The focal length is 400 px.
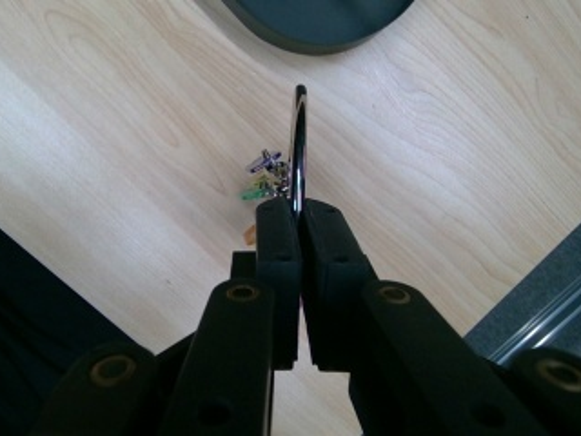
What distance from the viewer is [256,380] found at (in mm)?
53

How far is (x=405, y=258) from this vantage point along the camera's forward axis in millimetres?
326

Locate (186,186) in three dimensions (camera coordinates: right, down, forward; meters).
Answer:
(-0.078, -0.024, 0.291)

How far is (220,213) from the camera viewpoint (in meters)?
0.30

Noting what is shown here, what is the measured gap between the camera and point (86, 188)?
280mm

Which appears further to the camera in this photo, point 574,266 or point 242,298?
point 574,266

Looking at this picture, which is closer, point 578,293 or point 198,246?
point 198,246

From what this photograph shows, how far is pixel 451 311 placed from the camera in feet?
1.12

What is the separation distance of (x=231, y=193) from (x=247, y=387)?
25.1 centimetres

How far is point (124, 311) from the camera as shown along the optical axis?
0.30 m

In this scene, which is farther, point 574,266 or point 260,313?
point 574,266

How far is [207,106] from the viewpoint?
0.28 m

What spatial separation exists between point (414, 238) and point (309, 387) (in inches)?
6.01

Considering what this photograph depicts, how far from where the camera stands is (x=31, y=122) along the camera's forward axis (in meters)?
0.27

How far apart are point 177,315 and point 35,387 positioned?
13.9 cm

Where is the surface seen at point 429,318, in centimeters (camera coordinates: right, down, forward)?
(2.3, 1.7, 6.8)
